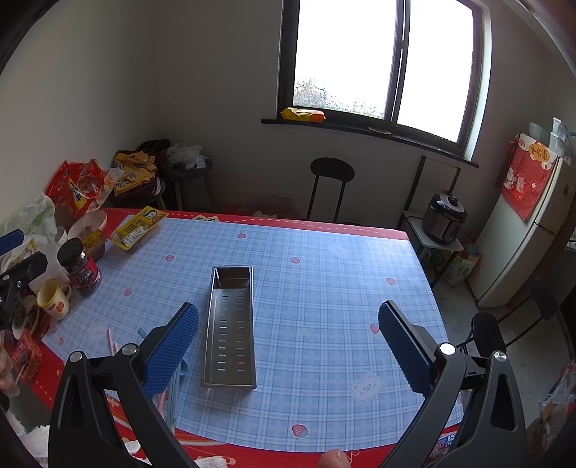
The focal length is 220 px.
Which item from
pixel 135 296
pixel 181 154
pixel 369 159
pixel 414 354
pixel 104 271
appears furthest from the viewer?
pixel 369 159

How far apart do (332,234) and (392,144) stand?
3.025 feet

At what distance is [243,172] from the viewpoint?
1.378 metres

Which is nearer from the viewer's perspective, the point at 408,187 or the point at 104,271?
the point at 104,271

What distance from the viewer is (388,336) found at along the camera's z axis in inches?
3.68

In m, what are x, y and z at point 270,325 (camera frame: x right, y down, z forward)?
(-0.033, 0.183, 0.447)

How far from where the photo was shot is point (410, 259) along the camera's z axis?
621mm

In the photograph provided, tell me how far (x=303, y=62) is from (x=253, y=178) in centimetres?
83.7

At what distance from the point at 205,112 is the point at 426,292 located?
142.9 cm

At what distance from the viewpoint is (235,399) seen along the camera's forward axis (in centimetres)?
31.7

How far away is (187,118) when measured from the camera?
115.7 cm

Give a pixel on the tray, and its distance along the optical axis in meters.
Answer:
(232, 324), 0.441 meters

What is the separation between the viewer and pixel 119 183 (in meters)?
0.839

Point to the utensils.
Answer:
(173,382)

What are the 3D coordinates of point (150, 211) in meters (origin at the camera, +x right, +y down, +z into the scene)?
(-0.478, -0.100, 0.669)

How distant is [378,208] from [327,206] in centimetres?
38.8

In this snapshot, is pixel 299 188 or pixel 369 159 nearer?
pixel 369 159

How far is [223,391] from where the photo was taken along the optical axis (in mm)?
327

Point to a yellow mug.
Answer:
(54, 299)

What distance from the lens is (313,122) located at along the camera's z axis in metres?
1.142
